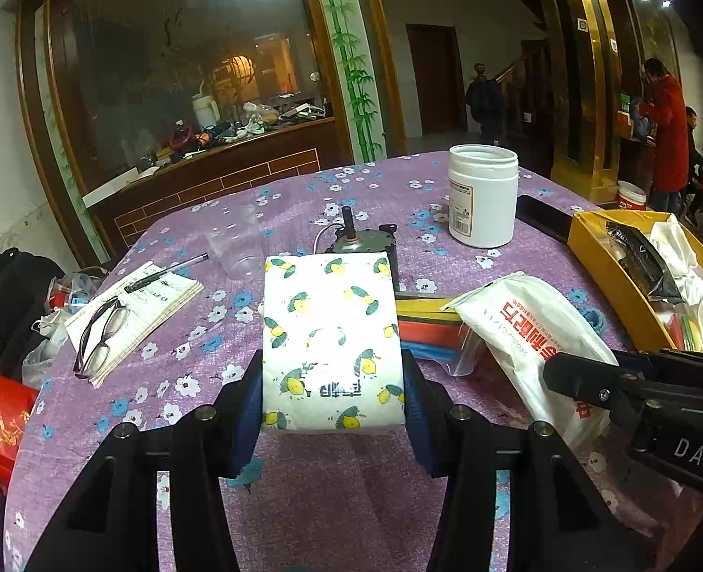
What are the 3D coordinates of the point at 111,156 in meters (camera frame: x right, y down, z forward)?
(-1.164, -0.635, 0.963)

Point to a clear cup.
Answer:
[235, 250]

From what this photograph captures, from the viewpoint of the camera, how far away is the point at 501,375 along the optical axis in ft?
0.60

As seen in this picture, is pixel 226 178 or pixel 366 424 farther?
pixel 226 178

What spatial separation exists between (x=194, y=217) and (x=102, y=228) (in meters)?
0.97

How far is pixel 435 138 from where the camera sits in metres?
4.14

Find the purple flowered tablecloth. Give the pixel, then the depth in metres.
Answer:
[299, 500], 0.137 metres

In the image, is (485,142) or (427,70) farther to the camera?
(427,70)

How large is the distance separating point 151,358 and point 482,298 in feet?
0.98

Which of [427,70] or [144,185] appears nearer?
[144,185]

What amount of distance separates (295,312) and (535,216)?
384mm

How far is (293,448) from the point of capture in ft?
0.55

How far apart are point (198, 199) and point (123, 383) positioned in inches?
40.18

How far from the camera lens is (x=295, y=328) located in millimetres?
105

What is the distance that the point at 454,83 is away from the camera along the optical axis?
3.88 metres

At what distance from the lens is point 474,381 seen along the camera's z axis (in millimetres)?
185

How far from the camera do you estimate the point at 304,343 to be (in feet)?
0.34

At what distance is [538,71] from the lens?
2.07 metres

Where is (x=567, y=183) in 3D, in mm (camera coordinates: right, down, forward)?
(1639, -748, 1648)
